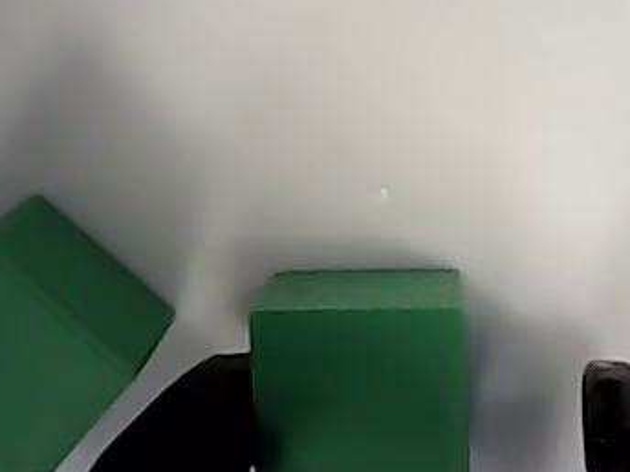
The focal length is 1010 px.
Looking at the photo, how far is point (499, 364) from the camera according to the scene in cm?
11.5

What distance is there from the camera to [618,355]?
11.3 cm

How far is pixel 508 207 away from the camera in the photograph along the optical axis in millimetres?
112

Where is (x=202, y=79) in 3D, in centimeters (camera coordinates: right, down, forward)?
(-1.3, -1.8, 11.2)

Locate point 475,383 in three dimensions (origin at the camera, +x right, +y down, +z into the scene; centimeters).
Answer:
(1.8, 1.7, 11.5)

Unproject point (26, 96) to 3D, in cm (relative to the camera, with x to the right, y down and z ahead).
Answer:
(-3.5, -1.6, 11.4)

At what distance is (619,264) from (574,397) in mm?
17

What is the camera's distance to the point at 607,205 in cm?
11.1

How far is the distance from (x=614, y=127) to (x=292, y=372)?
4.5cm

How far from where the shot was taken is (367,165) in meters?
0.112

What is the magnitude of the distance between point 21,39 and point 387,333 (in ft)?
0.181

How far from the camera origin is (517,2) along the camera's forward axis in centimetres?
10.9

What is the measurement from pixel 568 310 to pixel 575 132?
2.0 centimetres

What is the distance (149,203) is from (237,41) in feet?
0.069

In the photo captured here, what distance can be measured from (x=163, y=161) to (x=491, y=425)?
0.049 metres

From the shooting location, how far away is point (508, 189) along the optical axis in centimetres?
11.2

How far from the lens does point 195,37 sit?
4.39 inches

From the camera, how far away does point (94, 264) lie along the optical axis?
0.113 m
